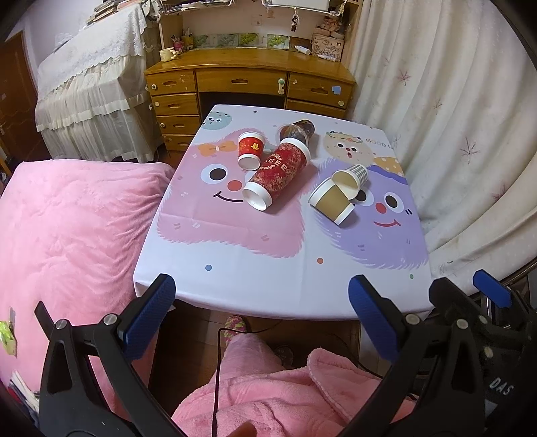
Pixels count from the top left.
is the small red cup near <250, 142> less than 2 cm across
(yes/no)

No

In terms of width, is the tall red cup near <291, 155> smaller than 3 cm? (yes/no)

No

